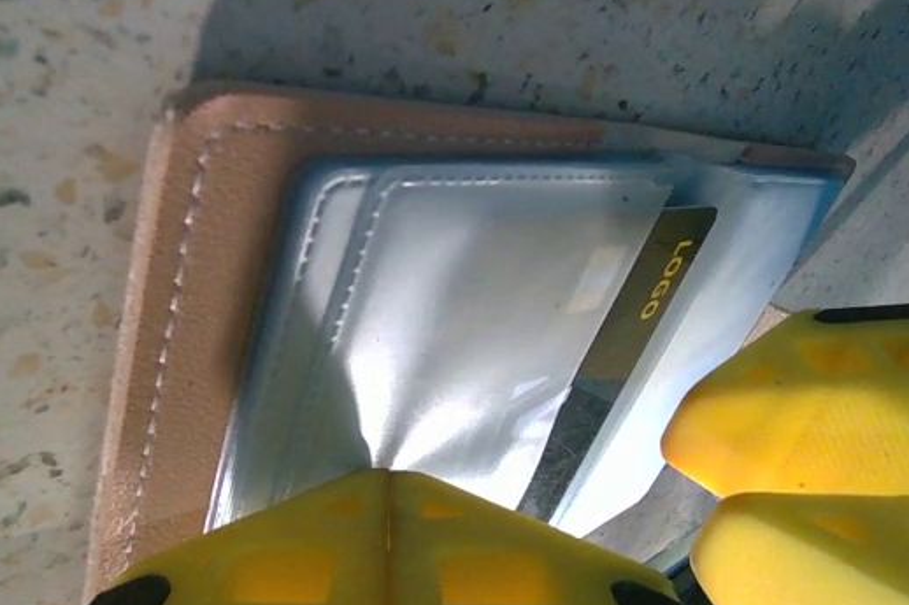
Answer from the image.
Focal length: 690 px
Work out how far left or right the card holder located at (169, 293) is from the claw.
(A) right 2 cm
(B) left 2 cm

(B)

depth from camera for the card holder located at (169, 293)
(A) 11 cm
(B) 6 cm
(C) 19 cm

(B)

